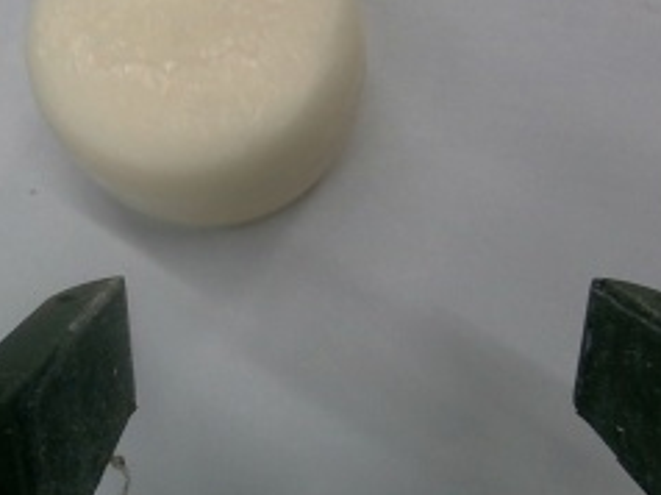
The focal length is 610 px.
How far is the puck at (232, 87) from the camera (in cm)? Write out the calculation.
Physical size ≈ 5.9 cm
Endpoints: (34, 87), (359, 87)
Size in the image = 359 - 34 = 325 px
Depth = focal length × physical size / size in the image = 610 × 5.9 / 325 = 11.1 cm
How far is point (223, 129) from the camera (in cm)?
10.5
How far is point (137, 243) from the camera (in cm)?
13.7
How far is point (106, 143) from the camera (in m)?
0.106
